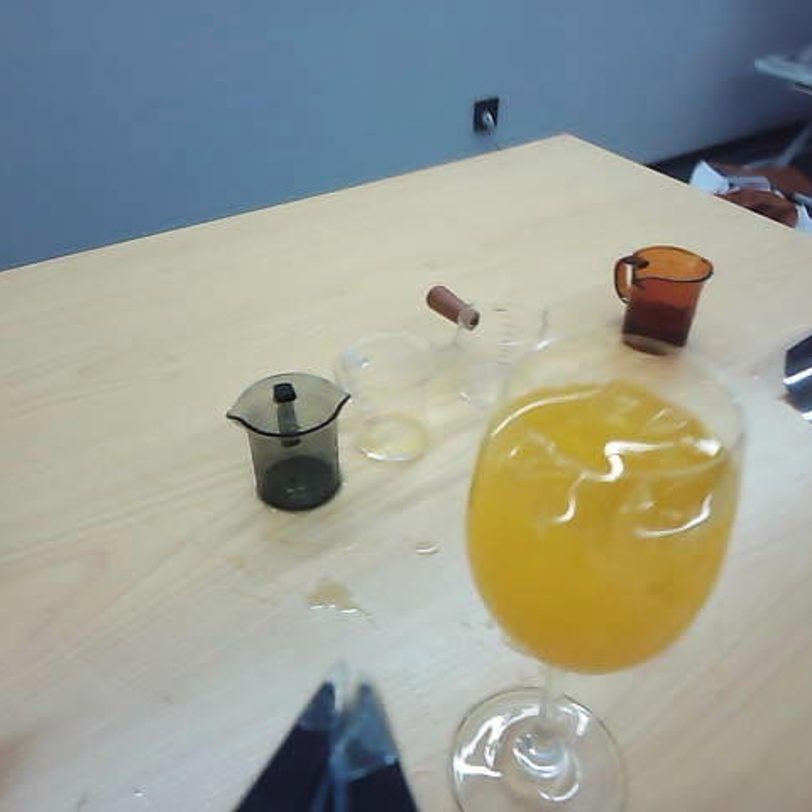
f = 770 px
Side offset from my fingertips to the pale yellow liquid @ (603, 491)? Right 58 millimeters.
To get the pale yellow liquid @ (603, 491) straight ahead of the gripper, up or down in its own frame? Down.
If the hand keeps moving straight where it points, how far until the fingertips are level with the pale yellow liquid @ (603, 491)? 105 millimeters.
